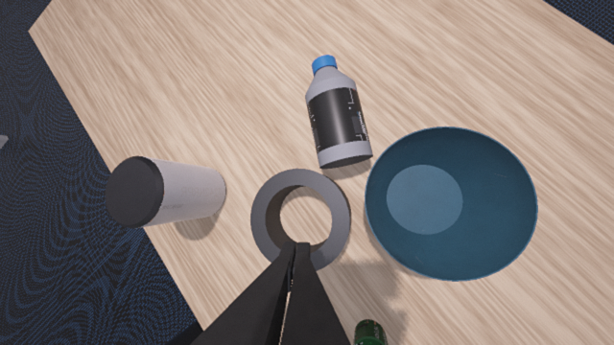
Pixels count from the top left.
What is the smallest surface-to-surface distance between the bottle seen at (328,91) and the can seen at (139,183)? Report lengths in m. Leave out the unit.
0.144
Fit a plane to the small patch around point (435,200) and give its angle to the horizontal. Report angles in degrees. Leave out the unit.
0
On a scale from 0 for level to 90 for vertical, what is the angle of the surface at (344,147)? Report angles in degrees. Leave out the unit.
6
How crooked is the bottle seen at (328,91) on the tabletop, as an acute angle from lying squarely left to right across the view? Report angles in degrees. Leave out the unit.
78
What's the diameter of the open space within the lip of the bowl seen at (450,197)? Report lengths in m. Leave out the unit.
0.130
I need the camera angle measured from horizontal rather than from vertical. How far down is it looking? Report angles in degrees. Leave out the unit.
75
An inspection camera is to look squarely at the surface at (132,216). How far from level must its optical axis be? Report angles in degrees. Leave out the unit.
90
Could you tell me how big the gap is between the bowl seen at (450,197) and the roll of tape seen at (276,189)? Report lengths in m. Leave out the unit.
0.020
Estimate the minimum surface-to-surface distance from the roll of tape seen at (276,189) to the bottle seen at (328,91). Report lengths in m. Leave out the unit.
0.006
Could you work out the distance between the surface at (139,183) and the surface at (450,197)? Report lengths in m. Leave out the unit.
0.328
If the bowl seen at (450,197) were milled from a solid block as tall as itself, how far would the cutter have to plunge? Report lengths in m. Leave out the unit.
0.064
